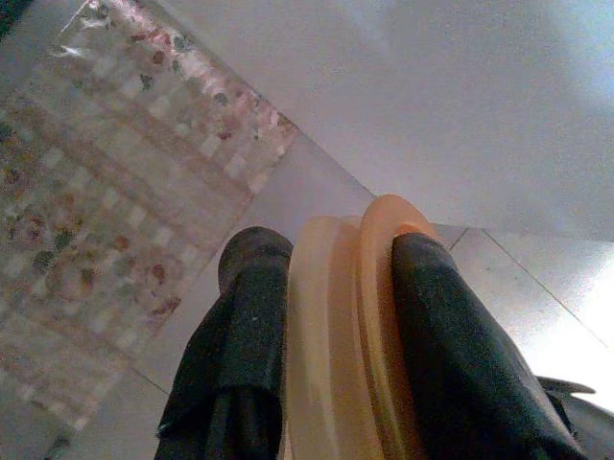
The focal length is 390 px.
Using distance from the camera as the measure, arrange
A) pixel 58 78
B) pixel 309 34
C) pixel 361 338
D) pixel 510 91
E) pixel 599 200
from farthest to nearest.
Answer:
pixel 58 78 → pixel 309 34 → pixel 599 200 → pixel 510 91 → pixel 361 338

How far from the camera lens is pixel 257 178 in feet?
2.134

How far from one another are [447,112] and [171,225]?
0.498 meters

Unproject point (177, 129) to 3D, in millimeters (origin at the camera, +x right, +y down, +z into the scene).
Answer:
(-220, -162, 626)

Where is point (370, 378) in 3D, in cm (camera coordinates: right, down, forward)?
(1.0, 2.5, 6.5)

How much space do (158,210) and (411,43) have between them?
51.4 cm

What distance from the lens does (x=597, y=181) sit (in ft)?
0.746

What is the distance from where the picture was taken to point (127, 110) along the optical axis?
2.017 ft

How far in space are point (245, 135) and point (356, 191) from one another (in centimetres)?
21.1

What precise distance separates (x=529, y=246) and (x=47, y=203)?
0.844m

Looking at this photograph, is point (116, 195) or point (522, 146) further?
point (116, 195)

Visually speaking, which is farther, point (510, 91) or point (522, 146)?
point (522, 146)

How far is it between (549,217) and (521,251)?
470 mm

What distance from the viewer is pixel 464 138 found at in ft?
0.953

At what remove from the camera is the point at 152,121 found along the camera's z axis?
0.621m

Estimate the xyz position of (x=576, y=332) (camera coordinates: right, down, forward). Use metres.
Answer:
(0.513, 0.201, 0.749)

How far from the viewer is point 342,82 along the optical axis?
35.7 cm

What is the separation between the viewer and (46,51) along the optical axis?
1.951ft

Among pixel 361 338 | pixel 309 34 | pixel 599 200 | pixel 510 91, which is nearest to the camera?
pixel 361 338

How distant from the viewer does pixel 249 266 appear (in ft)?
0.243

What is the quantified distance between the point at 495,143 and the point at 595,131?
7.5cm

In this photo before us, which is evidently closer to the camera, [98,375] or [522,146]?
[522,146]

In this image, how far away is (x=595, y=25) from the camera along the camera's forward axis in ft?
0.487
